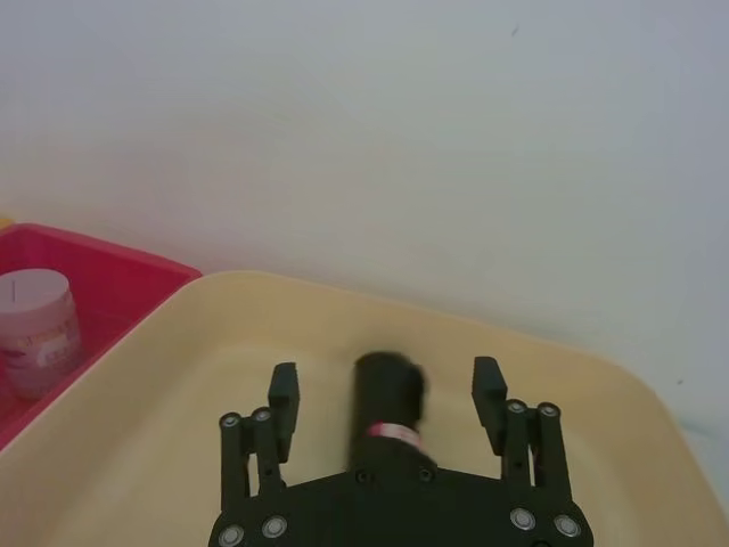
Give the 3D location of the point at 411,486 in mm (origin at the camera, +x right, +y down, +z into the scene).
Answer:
(12, 52, 110)

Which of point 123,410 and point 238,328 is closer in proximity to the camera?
point 123,410

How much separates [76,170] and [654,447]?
49.1cm

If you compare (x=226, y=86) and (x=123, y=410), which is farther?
(x=226, y=86)

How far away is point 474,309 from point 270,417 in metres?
0.236

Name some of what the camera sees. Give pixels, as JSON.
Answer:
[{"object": "garbage bag", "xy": [390, 413]}]

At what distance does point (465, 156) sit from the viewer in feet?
0.953

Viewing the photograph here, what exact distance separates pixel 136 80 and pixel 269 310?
0.201 metres

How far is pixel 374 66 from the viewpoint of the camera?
27.9cm

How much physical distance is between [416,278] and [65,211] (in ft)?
1.109

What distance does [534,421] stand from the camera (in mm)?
144

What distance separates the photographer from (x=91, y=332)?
0.355 metres

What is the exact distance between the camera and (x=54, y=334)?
0.271m

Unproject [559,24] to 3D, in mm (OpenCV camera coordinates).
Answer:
(106, -134, 238)

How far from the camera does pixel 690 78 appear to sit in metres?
0.233

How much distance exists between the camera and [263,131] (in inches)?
12.80

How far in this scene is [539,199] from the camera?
0.950 ft
